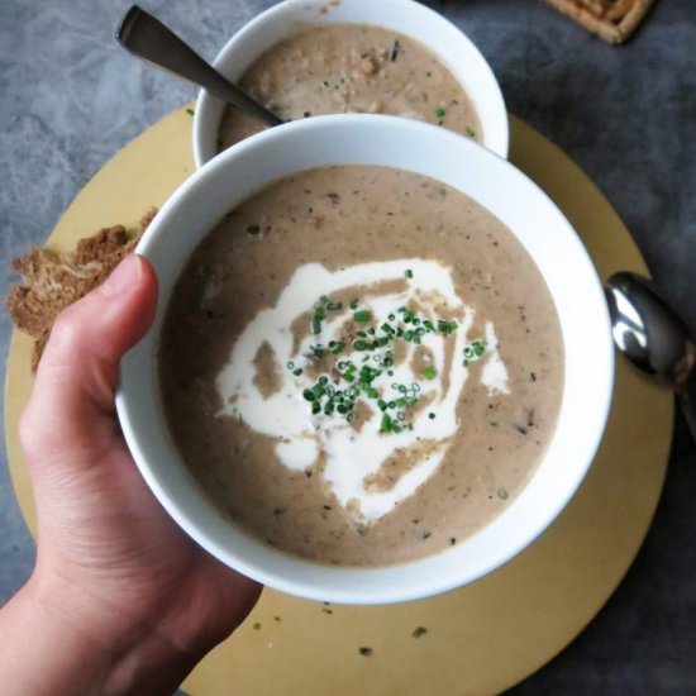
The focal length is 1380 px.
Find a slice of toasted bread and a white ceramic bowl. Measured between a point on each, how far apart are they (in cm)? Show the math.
Slice of toasted bread: pixel (65, 279), depth ≈ 54.5 cm
White ceramic bowl: pixel (473, 184), depth ≈ 44.1 cm
Difference in the image plane ≈ 15.4 cm
Depth difference = 54.5 - 44.1 = 10.4 cm
Distance = √(difference in the image plane² + depth difference²) = √(15.4² + 10.4²) = 18.6 cm
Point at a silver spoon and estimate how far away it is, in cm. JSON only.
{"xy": [182, 61], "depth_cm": 52.4}
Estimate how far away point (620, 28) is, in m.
0.592
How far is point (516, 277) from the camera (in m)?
0.446
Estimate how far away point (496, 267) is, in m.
0.446
